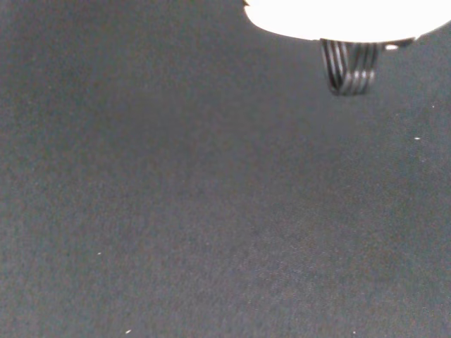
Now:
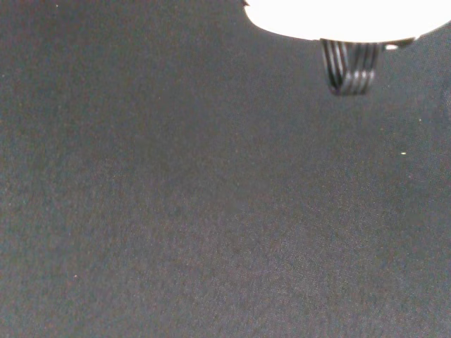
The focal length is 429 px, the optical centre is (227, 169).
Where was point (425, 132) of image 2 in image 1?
[438, 119]
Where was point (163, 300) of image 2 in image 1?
[183, 277]
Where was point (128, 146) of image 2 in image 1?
[152, 129]
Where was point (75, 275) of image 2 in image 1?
[99, 253]
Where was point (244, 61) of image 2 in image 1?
[265, 48]
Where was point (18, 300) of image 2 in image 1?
[43, 276]
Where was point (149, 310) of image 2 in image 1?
[170, 287]
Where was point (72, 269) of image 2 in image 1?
[97, 247]
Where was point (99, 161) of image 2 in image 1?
[124, 143]
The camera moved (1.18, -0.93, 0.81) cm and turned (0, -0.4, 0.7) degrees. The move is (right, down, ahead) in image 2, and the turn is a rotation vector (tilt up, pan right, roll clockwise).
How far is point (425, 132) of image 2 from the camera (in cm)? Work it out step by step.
Match in image 1: (438, 119)
Lens distortion: small
Without the rotation = (438, 119) rotated by (0, 0.4, -0.7) degrees = (441, 116)
Parallax in x = 441 - 425 = 16 px
Pixels from centre = 441 - 227 = 214 px
Depth = (focal length × move right - pixels from centre × move ahead) / parallax = (429 × 1.18 - 214 × 0.81) / 16 = (506.22 - 173.34) / 16 = 332.88 / 16 = 20.8 cm
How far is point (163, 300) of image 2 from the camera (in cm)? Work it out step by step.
Match in image 1: (183, 277)
Lens distortion: small
Without the rotation = (183, 277) rotated by (0, 0.4, -0.7) degrees = (187, 277)
Parallax in x = 187 - 163 = 24 px
Pixels from centre = 187 - 227 = -40 px
Depth = (focal length × move right - pixels from centre × move ahead) / parallax = (429 × 1.18 - (-40) × 0.81) / 24 = (506.22 - (-32.4)) / 24 = 538.62 / 24 = 22.4 cm
